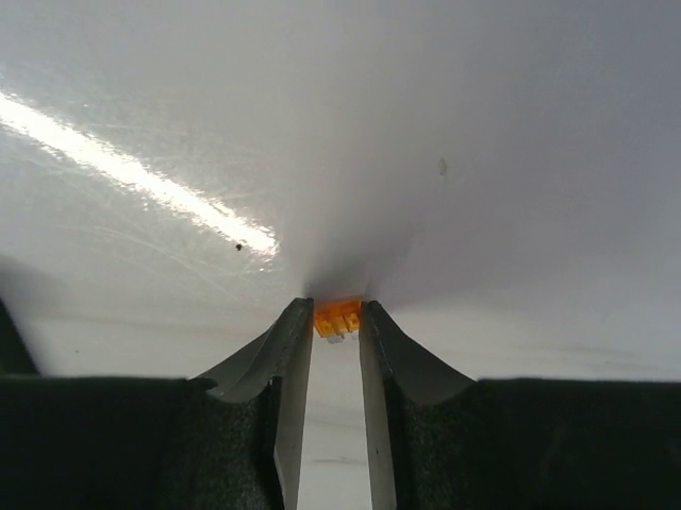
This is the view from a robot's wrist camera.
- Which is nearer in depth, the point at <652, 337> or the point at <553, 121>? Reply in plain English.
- For the point at <652, 337> versus the point at <553, 121>, closer to the camera is the point at <553, 121>.
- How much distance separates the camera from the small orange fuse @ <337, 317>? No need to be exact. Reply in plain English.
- The camera is separated from the small orange fuse @ <337, 317> by 0.15 m.
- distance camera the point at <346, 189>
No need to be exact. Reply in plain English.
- Relative to the camera, the point at <346, 189> sits at a depth of 0.13 m.
